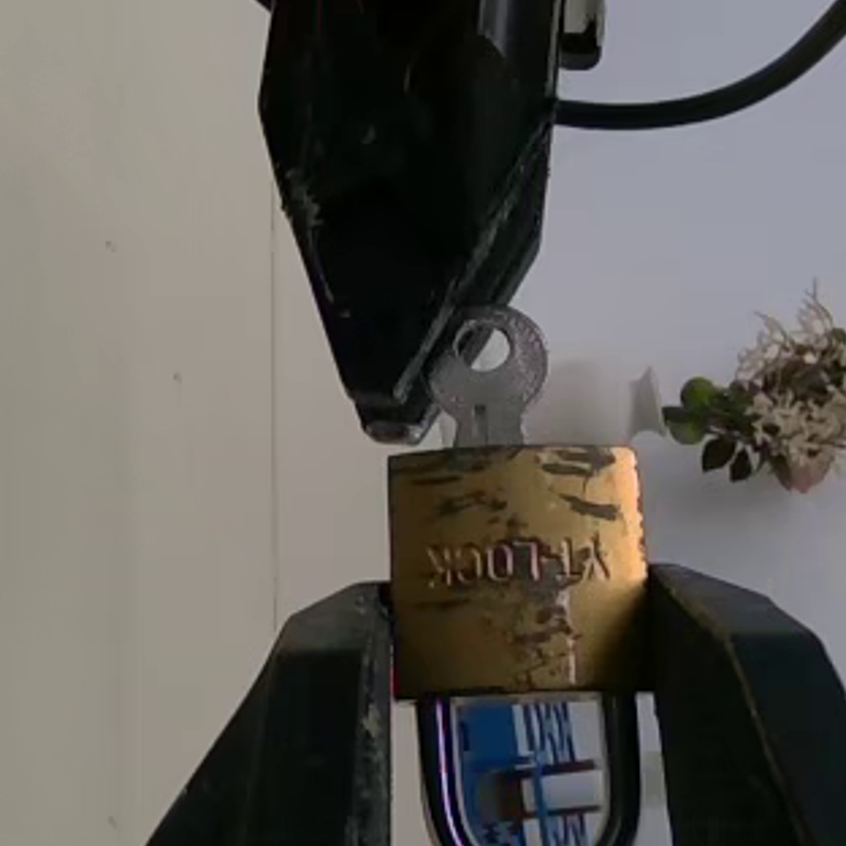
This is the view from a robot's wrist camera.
**Question:** What gripper opening do I need for the brass padlock? In centimetres, please.
**Answer:** 2.4 centimeters

**Question:** Tell me the distance from the camera to the brass padlock. In centimetres, please.
**Answer:** 9.8 centimeters

